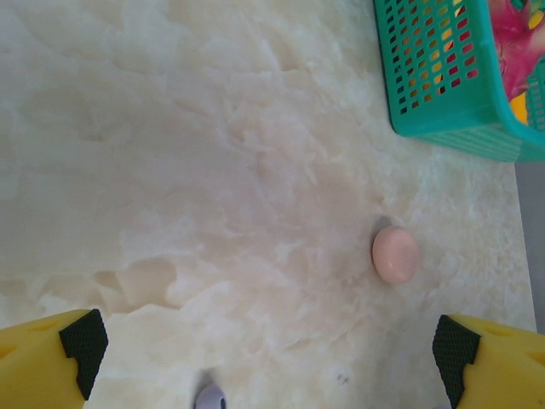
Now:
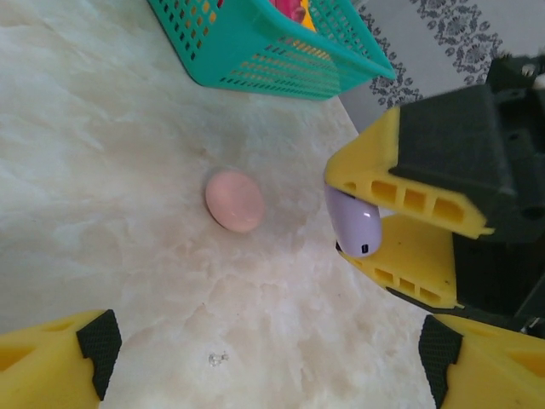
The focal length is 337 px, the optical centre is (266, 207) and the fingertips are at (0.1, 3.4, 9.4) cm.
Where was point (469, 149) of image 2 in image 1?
out of view
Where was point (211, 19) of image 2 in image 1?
[439, 91]
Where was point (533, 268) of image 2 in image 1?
out of view
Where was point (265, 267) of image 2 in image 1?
[395, 317]
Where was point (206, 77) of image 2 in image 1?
[406, 130]
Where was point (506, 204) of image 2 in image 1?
out of view
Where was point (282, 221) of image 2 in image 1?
[421, 279]
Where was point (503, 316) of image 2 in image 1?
out of view
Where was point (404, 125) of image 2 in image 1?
out of view
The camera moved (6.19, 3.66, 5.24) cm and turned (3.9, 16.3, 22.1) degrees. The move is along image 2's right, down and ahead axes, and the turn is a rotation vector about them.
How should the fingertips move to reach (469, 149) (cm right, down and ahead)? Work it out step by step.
In image 1: out of view, so can't triangulate
Depth by eye ≈ 11.0 cm
Right of the camera = (x − centre x) × depth ÷ focal length = (469 − 266) × 11.0 ÷ 337 = 6.6 cm
Down from the camera = (y − centre y) × depth ÷ focal length = (149 − 207) × 11.0 ÷ 337 = -1.9 cm
Offset = (right, down, depth) − fingertips = (6.6, -1.9, 11.0) − (0.1, 3.4, 9.4) = (6.5, -5.3, 1.6) cm
Between the fingers? no
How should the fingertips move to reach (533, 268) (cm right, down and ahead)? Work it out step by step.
In image 1: out of view, so can't triangulate
Depth by eye ≈ 12.5 cm
Right of the camera ≈ 10.1 cm
Down from the camera ≈ 2.3 cm
Offset = (right, down, depth) − fingertips = (10.1, 2.3, 12.5) − (0.1, 3.4, 9.4) = (10.0, -1.1, 3.1) cm
Between the fingers? no
